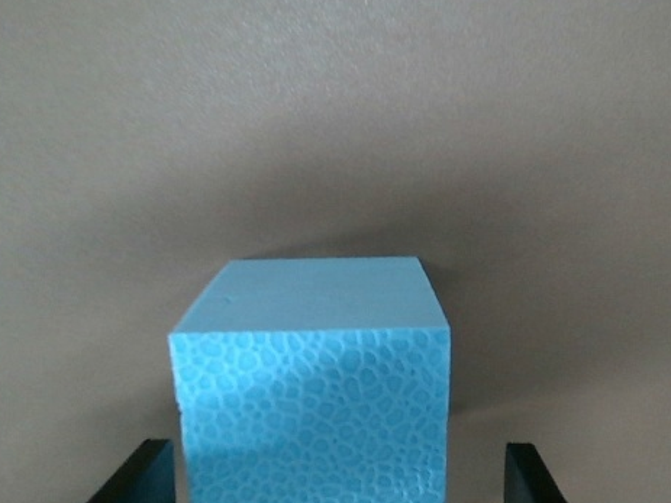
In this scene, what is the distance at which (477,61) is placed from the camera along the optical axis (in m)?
0.154

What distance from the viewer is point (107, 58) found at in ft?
0.511

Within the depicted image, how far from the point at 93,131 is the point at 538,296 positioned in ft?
0.455

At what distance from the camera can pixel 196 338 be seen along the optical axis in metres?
0.118

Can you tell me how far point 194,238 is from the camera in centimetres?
16.7

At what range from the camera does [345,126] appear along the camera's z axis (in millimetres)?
159

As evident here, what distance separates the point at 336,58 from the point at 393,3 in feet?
0.070

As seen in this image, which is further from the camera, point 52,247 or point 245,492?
point 52,247

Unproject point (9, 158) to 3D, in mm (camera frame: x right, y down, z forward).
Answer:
(-91, -26, 162)

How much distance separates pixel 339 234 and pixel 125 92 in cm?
7.1

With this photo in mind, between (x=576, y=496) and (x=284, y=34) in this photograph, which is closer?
(x=284, y=34)

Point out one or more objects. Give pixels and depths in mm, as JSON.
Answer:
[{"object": "blue block", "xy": [312, 445], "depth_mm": 124}]

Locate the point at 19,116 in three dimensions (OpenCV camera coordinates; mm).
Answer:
(-87, -37, 160)

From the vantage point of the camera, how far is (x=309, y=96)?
0.515 feet

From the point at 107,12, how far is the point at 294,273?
86 mm

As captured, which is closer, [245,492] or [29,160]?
[245,492]

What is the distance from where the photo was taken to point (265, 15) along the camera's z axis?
15.2cm

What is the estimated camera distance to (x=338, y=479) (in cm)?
12.5
